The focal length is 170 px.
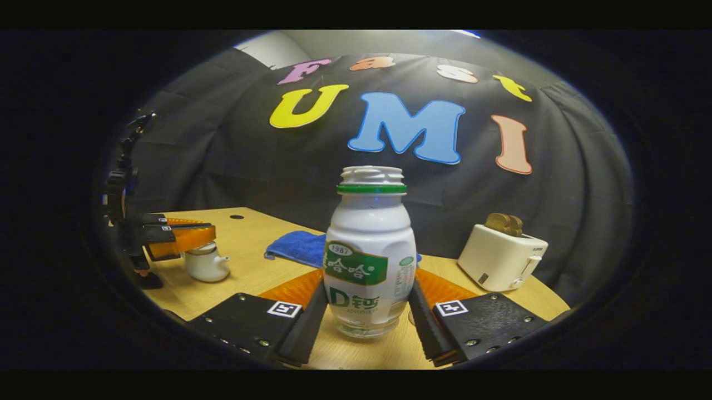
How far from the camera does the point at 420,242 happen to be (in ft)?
1.603

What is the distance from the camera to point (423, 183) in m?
0.458

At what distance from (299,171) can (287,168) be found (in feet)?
0.204

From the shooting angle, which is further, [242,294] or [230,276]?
[230,276]

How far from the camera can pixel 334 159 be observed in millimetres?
511

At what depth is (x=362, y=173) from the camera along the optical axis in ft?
0.298

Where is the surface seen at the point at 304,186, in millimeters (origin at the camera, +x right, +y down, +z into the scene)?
(-180, -104, 561)

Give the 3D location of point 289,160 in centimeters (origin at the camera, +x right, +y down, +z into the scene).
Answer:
(-25.0, -22.5, 56.5)

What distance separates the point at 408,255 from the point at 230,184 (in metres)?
0.874

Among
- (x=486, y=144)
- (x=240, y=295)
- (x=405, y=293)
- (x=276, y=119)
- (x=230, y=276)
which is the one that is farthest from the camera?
(x=276, y=119)

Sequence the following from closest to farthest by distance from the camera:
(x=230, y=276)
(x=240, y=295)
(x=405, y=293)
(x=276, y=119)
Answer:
(x=240, y=295) < (x=405, y=293) < (x=230, y=276) < (x=276, y=119)

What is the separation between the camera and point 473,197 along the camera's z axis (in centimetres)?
42.2

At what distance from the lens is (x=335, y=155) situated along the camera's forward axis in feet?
1.666

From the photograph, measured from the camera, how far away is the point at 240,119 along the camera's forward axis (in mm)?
524

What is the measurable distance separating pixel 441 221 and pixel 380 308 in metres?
0.442

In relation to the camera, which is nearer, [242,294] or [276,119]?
[242,294]

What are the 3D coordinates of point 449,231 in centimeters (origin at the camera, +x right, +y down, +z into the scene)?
(28.7, 6.4, 46.0)

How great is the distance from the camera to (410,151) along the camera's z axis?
0.449m

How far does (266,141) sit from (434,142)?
0.669 meters

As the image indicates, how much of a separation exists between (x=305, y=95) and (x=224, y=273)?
73.3 cm

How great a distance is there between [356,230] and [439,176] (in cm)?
45.1

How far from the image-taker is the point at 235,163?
0.613m

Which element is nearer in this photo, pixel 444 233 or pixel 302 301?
pixel 302 301
